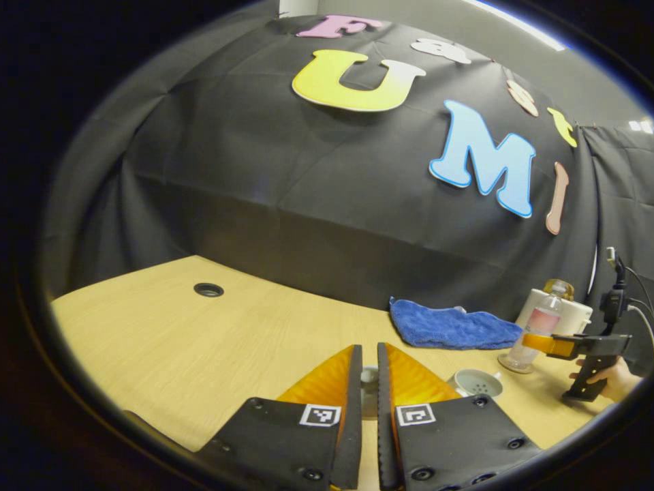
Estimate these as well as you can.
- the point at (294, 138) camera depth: 44.2 cm.
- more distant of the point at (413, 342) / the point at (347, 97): The point at (347, 97).
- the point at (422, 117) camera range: 44.0 cm.
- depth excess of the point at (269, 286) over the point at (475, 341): 14.8 cm.
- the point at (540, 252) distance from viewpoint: 47.4 cm.
